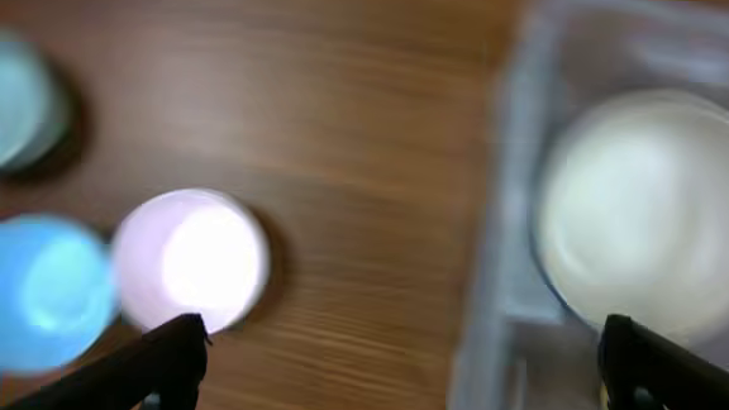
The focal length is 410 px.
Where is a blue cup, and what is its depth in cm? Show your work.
Pixel: (43, 291)
Opposite edges: (58, 217), (58, 366)
Size in pixels = 366 − 217 = 149 px
Actual size ≈ 13.0 cm
Distance from the camera = focal length × actual size ÷ size in pixels = 410 × 13.0 ÷ 149 = 35.8 cm
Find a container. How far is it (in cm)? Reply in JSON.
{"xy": [506, 276], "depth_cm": 40.0}
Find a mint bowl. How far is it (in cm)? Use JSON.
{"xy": [25, 111], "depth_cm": 36.0}
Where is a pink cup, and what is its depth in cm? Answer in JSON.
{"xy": [190, 258], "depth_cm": 37.2}
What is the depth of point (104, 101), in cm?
37.5
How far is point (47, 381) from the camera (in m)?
0.36
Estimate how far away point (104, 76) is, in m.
0.38
